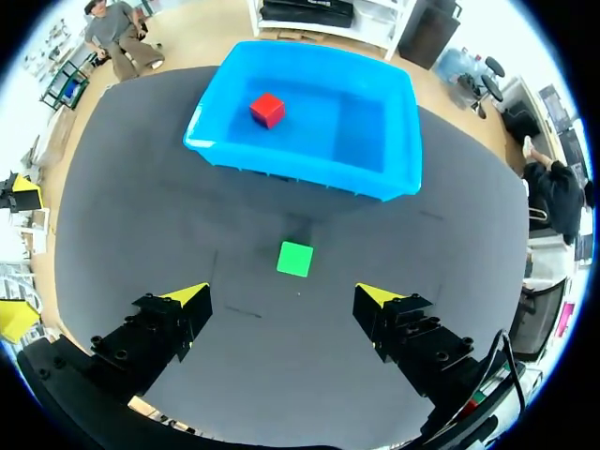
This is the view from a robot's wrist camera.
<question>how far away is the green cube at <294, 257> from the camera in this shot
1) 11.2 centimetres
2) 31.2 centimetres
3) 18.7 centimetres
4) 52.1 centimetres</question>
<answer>3</answer>
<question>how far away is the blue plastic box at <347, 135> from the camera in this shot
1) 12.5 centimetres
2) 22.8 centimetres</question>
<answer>2</answer>
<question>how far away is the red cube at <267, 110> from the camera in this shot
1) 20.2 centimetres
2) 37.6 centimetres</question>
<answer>1</answer>
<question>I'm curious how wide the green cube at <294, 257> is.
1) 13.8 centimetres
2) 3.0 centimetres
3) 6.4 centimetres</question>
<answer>2</answer>
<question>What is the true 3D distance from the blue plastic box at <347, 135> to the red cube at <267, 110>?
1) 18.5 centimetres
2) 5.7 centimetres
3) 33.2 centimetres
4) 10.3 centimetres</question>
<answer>4</answer>
